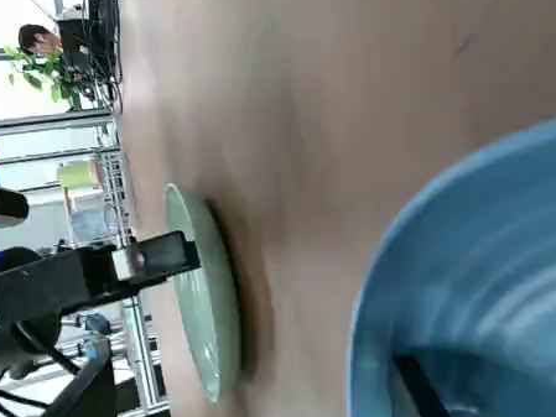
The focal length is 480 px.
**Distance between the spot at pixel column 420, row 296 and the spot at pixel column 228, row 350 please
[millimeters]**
Best guess: 268 millimeters.

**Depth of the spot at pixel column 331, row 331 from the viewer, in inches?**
That's 9.0 inches.

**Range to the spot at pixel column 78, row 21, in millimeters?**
The depth is 1202 millimeters.

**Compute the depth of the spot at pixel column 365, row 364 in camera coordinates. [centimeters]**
Looks like 13.9 centimeters.

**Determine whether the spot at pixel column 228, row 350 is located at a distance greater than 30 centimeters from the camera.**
yes

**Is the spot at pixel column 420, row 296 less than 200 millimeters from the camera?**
yes

